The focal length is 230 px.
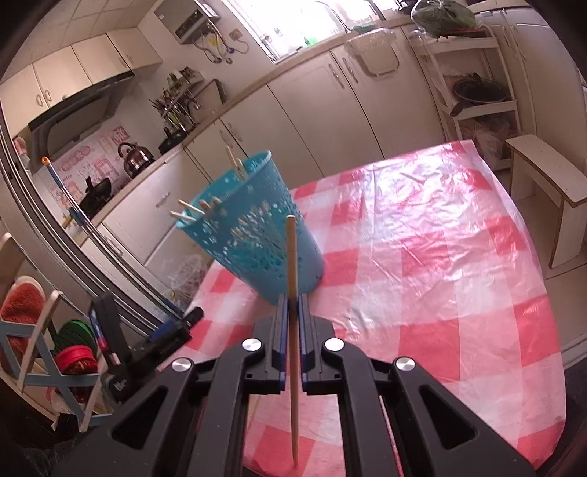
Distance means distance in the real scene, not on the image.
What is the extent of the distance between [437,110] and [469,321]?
1.096 metres

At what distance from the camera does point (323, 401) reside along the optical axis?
163 mm

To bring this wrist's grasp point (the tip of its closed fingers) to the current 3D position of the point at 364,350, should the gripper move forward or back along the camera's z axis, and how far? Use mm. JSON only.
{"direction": "forward", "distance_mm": 53}

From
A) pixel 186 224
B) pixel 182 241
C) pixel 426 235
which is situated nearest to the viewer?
pixel 186 224

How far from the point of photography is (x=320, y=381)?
6.4 cm

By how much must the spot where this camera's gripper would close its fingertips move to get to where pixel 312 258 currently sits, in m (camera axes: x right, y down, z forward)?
(0.021, -0.022, 0.135)

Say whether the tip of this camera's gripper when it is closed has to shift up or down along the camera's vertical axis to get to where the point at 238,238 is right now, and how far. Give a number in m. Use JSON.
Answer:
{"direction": "up", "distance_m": 0.043}

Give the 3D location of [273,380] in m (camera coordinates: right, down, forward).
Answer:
(-0.007, 0.046, 0.067)

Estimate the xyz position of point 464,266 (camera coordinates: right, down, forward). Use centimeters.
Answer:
(16.8, 2.1, 17.5)

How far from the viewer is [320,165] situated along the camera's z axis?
122.4 cm

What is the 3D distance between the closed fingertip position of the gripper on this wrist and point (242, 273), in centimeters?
12.2

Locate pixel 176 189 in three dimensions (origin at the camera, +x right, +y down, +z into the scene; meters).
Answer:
(-0.735, -0.357, 1.256)

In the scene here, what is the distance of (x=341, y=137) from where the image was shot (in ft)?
3.482

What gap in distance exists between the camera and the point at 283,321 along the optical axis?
0.316ft

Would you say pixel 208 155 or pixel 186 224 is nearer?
pixel 186 224

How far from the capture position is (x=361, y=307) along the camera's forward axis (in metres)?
0.218

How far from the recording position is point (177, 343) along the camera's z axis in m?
0.208

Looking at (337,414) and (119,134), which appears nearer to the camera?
(337,414)

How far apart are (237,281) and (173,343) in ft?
0.584

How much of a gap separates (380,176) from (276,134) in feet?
3.135

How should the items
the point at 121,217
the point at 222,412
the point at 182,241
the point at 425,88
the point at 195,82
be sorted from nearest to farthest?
the point at 222,412 → the point at 425,88 → the point at 121,217 → the point at 182,241 → the point at 195,82

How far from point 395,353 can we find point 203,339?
0.897 feet

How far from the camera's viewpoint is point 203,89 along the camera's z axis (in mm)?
1421

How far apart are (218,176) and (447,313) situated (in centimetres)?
155.8

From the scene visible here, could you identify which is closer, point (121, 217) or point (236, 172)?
point (236, 172)

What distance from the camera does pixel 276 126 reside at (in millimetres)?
1108

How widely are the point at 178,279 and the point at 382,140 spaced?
1.270m
